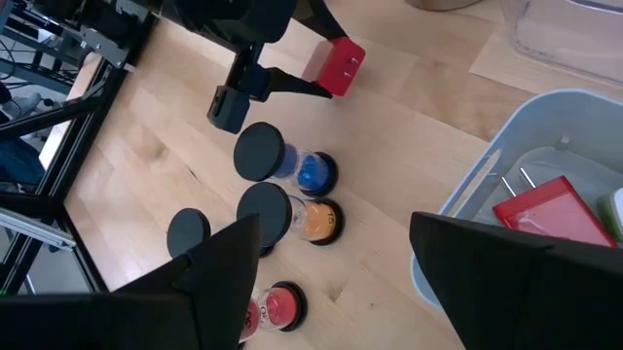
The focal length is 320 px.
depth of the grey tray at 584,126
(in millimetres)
183 millimetres
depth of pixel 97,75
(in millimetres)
583 millimetres
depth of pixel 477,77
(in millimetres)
263 millimetres
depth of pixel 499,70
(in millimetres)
254 millimetres
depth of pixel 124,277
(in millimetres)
457 millimetres
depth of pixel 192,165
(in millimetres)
426 millimetres
